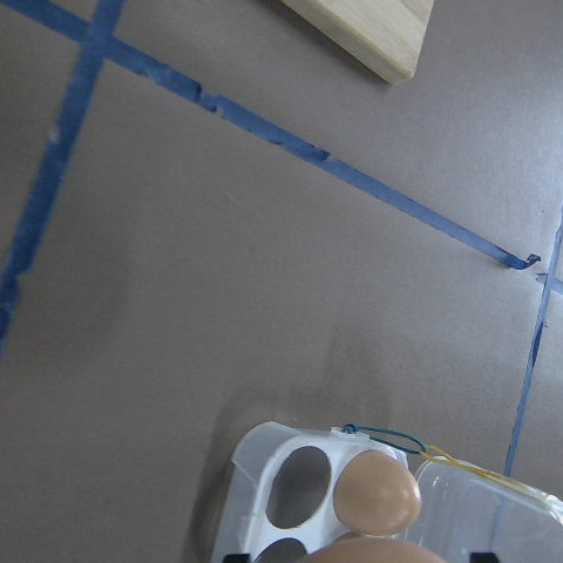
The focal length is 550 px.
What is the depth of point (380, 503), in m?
0.285
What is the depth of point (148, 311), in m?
0.250
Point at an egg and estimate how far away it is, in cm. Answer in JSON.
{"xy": [377, 493], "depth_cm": 28.6}
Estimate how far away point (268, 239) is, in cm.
28.7
